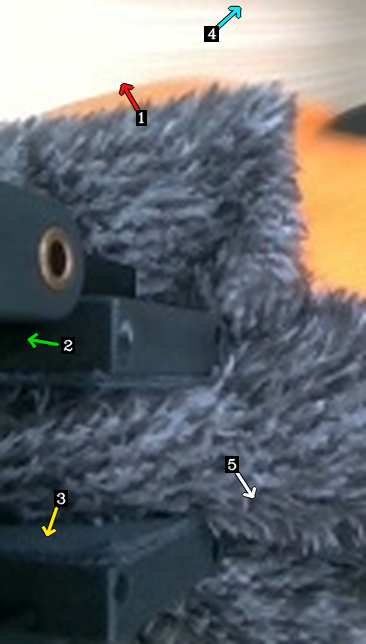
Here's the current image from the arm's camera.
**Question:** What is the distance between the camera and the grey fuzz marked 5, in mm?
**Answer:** 87

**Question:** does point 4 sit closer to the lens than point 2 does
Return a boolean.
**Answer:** False

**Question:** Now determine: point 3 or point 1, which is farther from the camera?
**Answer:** point 1

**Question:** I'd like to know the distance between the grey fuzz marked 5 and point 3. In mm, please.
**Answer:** 24

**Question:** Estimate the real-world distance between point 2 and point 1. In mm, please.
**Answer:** 186

